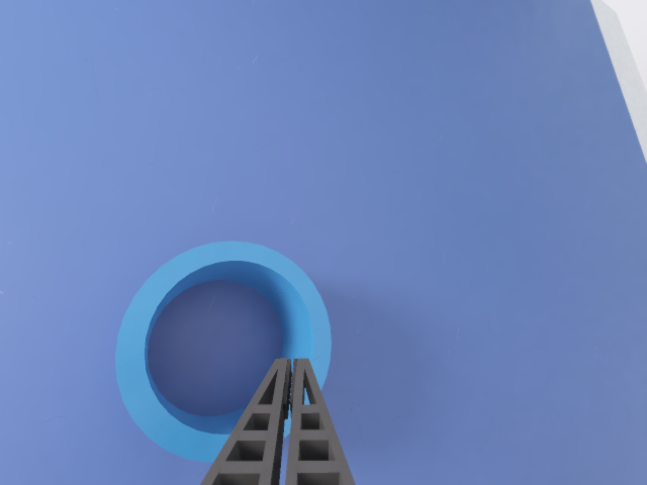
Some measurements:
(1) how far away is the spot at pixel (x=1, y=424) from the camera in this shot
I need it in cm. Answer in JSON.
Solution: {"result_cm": 14.4}
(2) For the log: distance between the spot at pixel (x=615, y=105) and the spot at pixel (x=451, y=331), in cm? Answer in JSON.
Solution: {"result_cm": 62.9}
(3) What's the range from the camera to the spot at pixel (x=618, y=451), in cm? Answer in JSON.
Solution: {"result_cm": 31.7}
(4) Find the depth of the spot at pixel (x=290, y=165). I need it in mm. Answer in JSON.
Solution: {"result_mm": 251}
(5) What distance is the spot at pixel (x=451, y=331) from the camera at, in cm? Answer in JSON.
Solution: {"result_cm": 27.1}
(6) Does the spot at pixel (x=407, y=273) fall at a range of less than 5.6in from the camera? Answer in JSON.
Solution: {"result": false}
